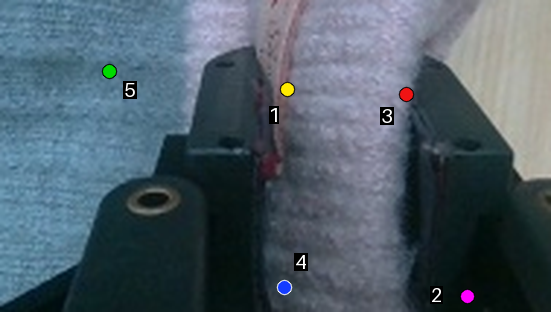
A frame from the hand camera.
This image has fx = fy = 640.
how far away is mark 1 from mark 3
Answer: Approx. 1.8 cm
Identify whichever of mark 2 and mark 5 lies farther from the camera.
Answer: Mark 5
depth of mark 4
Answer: Approx. 8.9 cm
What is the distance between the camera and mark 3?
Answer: Approx. 8.8 cm
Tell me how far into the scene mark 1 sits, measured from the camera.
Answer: Approx. 9.4 cm
